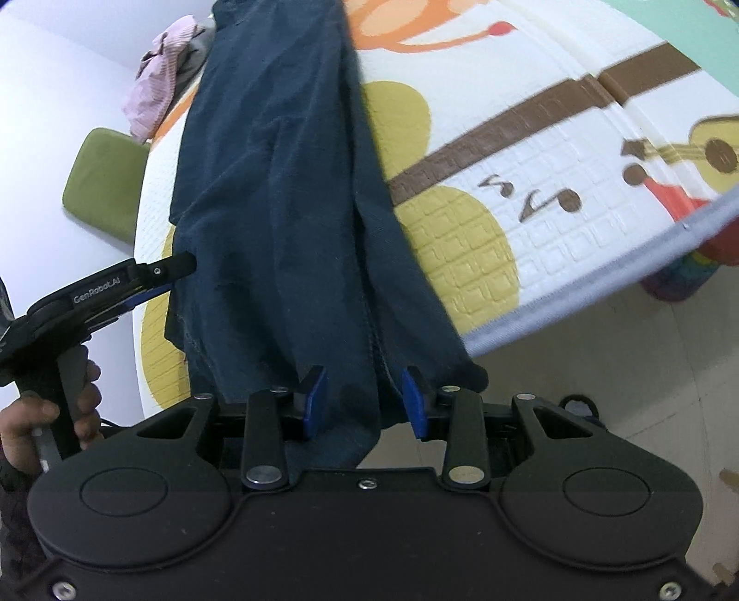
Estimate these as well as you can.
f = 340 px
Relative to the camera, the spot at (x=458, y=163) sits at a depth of 0.20 m.
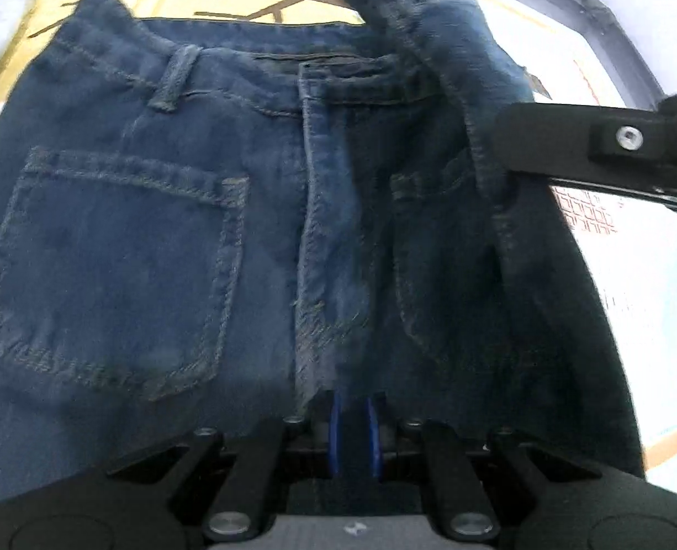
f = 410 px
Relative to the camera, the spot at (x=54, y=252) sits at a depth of 0.15 m.
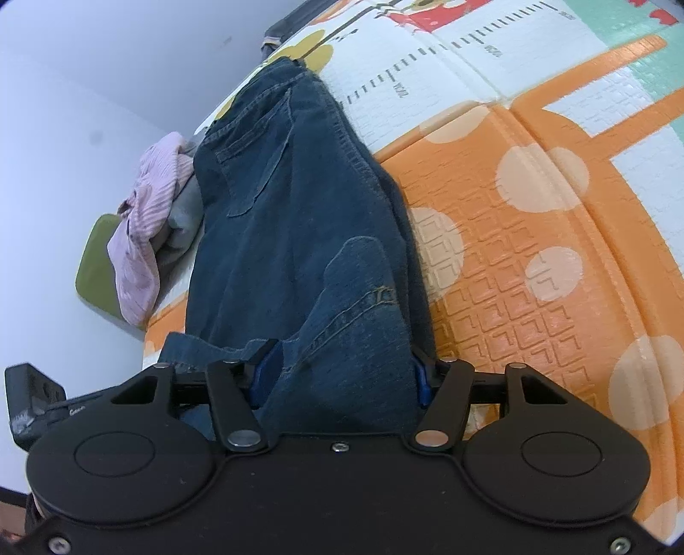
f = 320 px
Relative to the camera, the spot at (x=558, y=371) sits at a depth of 0.12 m.
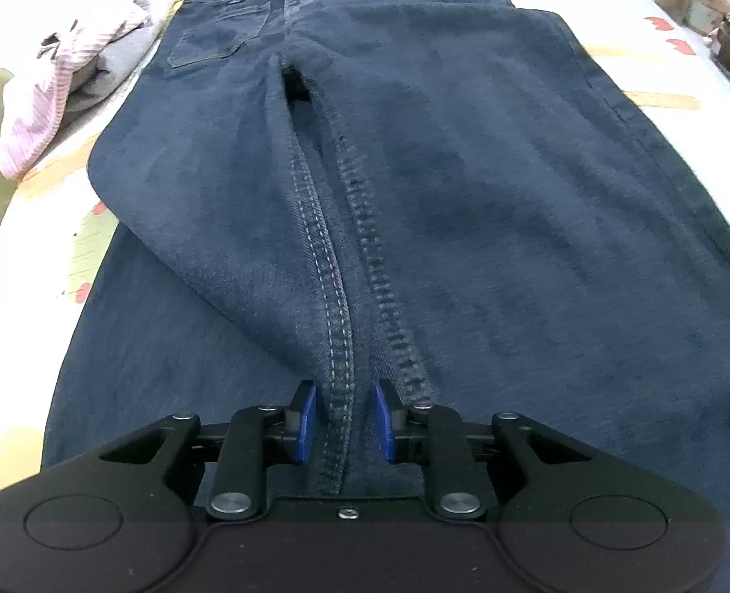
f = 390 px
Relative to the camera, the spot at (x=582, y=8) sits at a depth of 0.30 m.
